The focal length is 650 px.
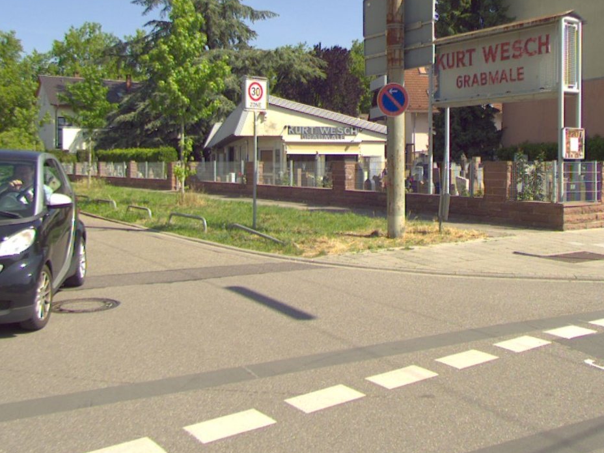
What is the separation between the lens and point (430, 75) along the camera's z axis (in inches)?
672

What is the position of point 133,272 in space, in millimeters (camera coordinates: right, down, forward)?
(-2168, 556, 8390)

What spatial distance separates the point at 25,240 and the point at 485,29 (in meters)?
12.9

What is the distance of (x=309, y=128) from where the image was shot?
1122 inches

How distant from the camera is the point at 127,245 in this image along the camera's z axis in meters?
10.9

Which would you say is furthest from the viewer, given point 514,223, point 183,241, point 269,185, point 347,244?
point 269,185

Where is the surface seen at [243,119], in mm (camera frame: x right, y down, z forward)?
(-2567, -4509, 27949)

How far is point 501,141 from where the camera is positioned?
113 ft

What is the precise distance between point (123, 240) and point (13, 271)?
6.16m

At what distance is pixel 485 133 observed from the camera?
3310 centimetres

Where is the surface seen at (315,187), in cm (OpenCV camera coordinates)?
(43, -126, 2110)

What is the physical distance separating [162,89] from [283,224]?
696cm

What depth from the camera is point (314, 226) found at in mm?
13382

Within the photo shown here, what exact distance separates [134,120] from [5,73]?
2933cm

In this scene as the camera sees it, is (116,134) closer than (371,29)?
No

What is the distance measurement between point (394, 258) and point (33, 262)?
562cm

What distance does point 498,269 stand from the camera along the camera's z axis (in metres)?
8.81

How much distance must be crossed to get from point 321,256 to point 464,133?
25232mm

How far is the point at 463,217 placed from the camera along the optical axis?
15714 millimetres

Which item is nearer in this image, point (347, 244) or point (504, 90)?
point (347, 244)

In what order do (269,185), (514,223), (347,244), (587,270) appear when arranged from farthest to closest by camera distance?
1. (269,185)
2. (514,223)
3. (347,244)
4. (587,270)

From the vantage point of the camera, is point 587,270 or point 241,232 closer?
point 587,270

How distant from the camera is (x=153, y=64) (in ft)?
60.6
